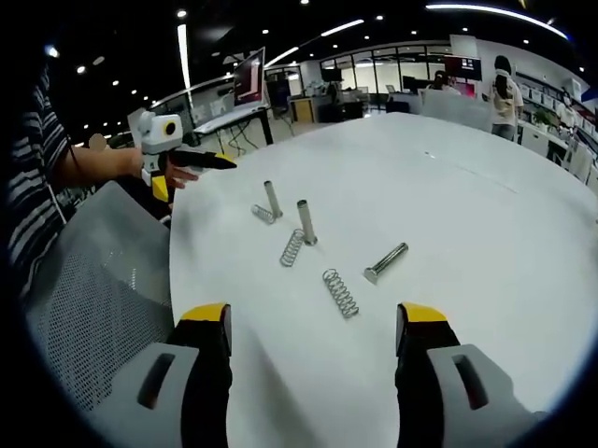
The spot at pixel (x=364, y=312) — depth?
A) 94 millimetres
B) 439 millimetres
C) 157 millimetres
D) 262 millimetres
C)
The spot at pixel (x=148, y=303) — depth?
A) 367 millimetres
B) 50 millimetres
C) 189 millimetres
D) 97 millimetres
C)
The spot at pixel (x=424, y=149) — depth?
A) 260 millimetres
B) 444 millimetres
B)
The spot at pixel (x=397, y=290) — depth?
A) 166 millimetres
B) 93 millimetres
A)
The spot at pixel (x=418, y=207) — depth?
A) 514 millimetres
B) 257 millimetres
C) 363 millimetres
B)
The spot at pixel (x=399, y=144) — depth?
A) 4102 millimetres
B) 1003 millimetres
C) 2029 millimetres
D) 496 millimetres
D)
